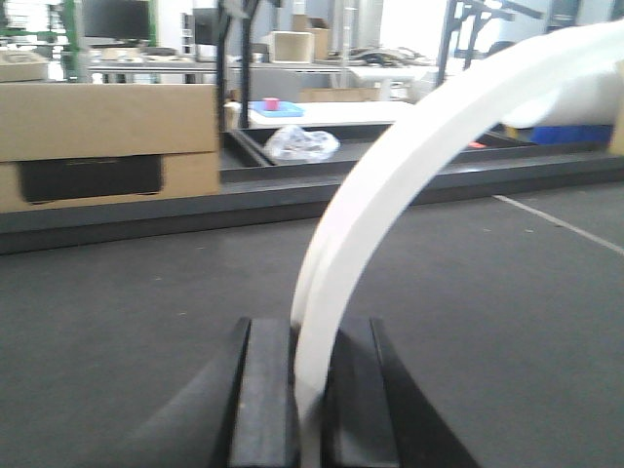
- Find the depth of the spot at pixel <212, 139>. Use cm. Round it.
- 98 cm.
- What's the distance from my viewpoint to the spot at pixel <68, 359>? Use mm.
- I'd estimate 611 mm.
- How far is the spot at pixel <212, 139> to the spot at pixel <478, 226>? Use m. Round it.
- The distance is about 0.60 m.
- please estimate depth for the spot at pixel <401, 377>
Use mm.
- I'd estimate 91 mm.
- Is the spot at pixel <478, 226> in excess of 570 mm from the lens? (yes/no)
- yes
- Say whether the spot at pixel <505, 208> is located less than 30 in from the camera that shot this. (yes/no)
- no
